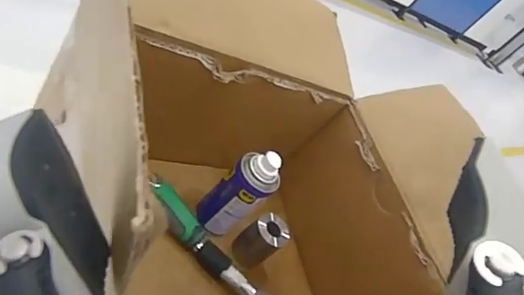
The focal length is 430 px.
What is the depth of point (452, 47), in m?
4.578
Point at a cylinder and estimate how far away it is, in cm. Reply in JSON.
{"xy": [269, 234], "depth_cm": 43.3}
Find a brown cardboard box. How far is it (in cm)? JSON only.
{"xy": [221, 60], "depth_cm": 38.2}
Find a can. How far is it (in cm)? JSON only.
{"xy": [253, 178], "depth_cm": 39.5}
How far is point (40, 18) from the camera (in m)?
1.330
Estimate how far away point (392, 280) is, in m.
0.420
